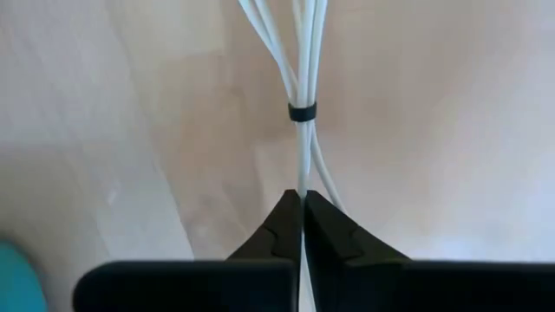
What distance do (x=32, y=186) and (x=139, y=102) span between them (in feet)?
0.239

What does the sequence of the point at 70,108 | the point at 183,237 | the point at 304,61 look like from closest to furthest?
the point at 304,61 → the point at 70,108 → the point at 183,237

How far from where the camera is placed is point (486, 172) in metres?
0.153

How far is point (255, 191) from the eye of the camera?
0.490 ft

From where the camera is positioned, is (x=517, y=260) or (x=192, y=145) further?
(x=517, y=260)

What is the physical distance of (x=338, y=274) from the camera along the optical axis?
6.4cm

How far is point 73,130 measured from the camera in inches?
5.25

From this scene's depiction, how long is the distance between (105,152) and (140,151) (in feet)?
0.055

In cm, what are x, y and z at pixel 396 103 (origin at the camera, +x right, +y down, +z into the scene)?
(5.9, -2.5, 13.8)

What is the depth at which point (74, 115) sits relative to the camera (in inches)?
5.17

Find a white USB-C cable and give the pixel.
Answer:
(303, 147)

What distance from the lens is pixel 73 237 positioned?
15.2 cm

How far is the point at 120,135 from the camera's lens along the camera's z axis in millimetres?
135

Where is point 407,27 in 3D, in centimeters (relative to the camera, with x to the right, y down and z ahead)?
(5.9, -5.8, 12.7)

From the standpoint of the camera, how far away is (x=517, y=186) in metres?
0.158

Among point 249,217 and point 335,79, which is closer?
point 335,79

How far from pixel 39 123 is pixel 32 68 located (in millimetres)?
25

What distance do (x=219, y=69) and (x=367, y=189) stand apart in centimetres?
9.8
